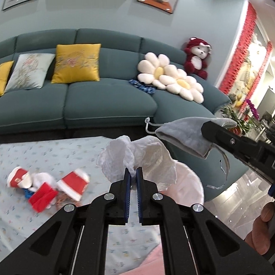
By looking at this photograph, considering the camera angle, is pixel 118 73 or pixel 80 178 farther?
pixel 118 73

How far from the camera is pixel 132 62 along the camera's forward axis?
124.4 centimetres

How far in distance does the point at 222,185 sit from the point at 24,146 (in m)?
1.019

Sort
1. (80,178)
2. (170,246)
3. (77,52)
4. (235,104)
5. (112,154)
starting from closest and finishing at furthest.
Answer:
(170,246) < (112,154) < (80,178) < (77,52) < (235,104)

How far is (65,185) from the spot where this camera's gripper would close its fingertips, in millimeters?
304

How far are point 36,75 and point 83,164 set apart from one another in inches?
35.99

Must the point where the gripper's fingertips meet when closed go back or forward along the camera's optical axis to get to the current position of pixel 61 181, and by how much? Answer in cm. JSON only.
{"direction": "forward", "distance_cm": 19.9}

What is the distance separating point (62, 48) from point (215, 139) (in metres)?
1.343

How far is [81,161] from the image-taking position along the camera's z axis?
0.436m

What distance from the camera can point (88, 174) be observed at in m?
0.410

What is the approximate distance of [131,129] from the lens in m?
1.317

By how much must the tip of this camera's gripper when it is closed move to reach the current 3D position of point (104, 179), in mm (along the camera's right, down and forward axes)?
(-105, 109, 283)

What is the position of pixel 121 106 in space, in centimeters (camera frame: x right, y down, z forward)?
(-11.1, -22.2, 90.4)

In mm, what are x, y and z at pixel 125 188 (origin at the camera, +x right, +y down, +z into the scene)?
(-9, 37, 88)

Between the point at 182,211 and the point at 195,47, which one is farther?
the point at 195,47

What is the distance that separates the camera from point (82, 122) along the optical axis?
828 millimetres

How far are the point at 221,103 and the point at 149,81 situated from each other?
88.0 cm

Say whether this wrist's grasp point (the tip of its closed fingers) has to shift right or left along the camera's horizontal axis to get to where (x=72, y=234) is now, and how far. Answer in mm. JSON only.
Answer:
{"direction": "left", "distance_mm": 30}

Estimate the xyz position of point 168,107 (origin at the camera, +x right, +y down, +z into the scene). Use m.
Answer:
(0.245, -0.239, 1.005)

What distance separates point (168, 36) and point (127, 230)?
1951 mm

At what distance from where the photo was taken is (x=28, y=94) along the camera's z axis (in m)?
0.684

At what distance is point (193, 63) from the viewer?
148.0cm

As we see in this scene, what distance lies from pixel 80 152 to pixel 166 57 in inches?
57.06

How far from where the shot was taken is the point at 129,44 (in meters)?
1.167

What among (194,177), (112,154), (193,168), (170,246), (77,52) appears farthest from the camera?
(77,52)

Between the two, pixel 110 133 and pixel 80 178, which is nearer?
pixel 80 178

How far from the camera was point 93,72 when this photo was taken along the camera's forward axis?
98.3 cm
